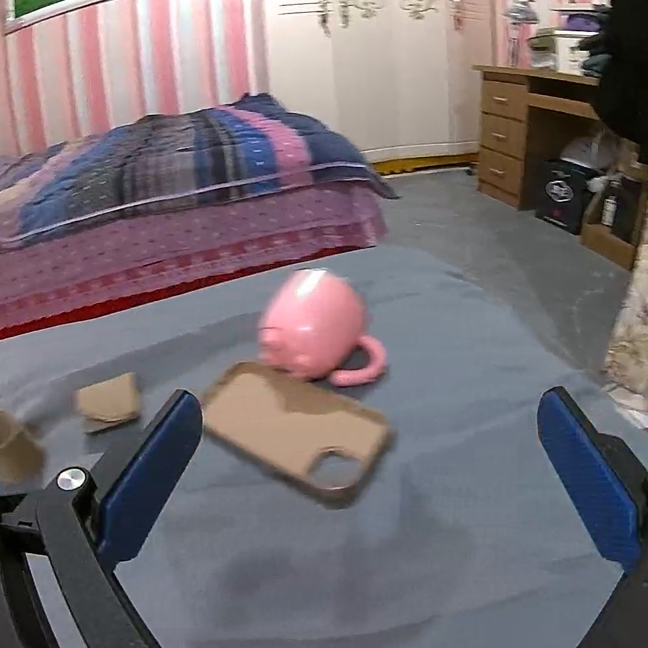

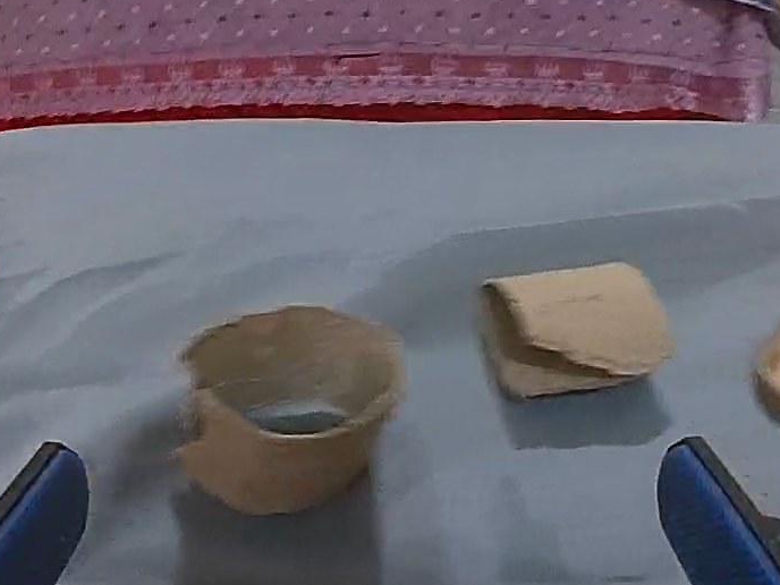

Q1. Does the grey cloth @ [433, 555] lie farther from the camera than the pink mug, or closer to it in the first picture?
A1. closer

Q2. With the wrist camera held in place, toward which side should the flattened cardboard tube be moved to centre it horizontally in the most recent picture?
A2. left

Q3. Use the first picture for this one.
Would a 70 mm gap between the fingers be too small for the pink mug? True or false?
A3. True

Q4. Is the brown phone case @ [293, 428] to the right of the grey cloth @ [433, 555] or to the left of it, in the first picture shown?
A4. left

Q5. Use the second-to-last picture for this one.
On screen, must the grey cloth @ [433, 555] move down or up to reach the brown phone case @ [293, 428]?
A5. up

